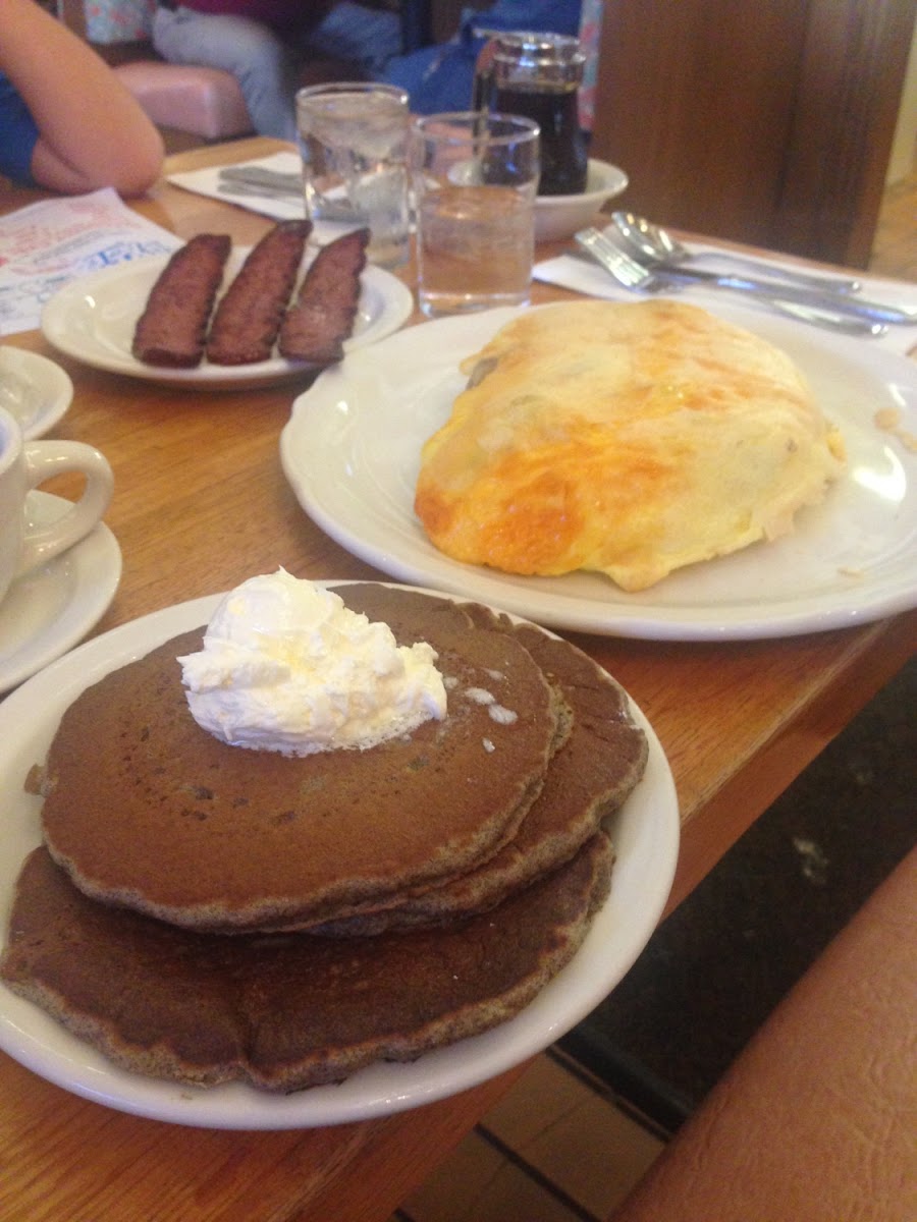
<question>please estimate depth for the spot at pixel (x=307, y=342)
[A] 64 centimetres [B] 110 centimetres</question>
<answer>A</answer>
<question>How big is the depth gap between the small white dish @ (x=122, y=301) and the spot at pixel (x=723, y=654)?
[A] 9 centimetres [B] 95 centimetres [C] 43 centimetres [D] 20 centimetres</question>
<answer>D</answer>
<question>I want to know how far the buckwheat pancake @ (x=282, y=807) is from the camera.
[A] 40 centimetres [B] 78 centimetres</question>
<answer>A</answer>
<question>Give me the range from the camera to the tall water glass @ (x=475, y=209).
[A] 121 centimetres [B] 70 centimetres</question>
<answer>B</answer>
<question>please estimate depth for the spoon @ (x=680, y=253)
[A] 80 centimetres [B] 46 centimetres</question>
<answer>A</answer>
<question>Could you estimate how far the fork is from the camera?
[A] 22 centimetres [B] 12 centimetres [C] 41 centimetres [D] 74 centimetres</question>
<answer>D</answer>
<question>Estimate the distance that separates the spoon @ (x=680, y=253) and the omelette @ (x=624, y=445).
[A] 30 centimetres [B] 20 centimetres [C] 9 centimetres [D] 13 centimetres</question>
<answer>A</answer>
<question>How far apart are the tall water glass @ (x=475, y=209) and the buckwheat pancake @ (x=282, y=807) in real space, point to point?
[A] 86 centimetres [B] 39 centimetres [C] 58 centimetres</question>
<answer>B</answer>
